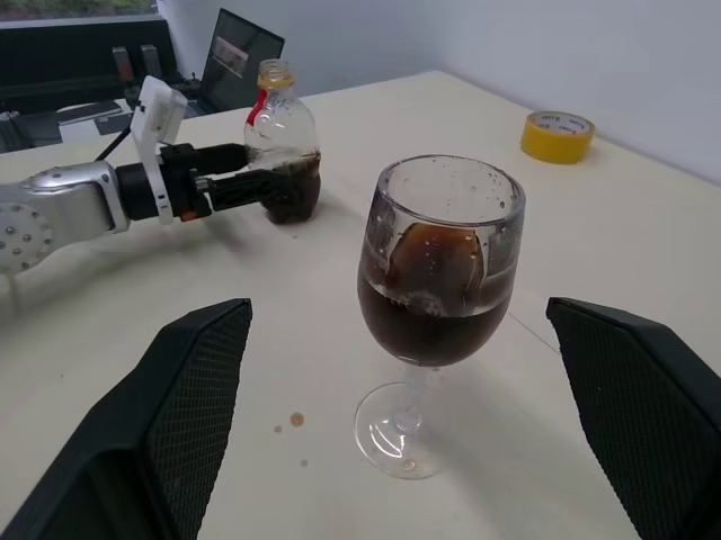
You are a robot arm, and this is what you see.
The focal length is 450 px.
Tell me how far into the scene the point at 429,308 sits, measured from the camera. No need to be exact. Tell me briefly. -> The point at 429,308 sits about 0.17 m away.
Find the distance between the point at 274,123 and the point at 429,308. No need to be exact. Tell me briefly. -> 0.29 m
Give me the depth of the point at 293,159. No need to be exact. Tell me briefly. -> About 0.42 m from the camera.
